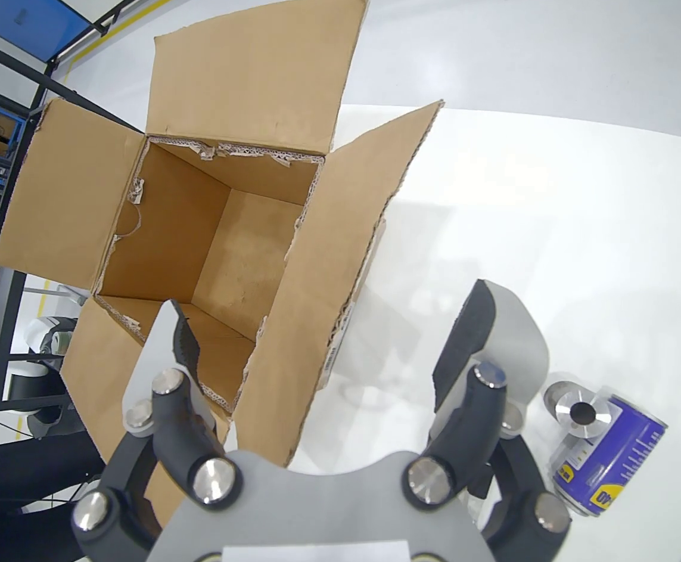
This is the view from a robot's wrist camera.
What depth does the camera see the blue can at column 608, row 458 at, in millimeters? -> 214 mm from the camera.
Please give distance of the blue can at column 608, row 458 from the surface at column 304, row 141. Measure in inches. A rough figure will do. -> Around 14 in, point to point.
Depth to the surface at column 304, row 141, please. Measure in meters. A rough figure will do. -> 0.23 m, roughly.
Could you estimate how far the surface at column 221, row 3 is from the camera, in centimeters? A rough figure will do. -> 172 cm or so.
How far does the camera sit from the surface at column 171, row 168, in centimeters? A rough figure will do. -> That's 40 cm.
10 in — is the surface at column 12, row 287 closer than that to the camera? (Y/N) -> N
